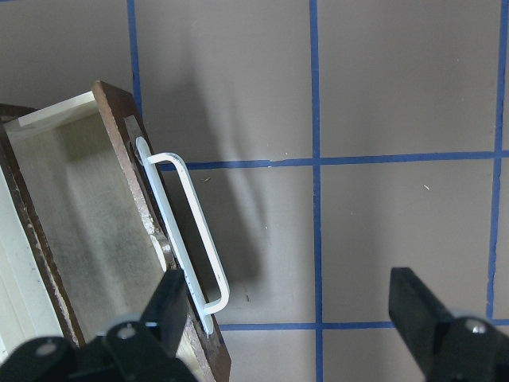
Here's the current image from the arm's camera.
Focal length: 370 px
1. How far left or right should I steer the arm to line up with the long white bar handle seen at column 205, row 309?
Roughly 7.2 centimeters to the left for the long white bar handle seen at column 205, row 309.
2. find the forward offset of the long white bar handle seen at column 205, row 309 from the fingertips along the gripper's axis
It's 19.4 centimeters.
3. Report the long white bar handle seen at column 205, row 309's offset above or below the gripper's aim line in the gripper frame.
The up/down offset of the long white bar handle seen at column 205, row 309 from the tool axis, in the gripper's own frame, is 12.6 centimeters down.
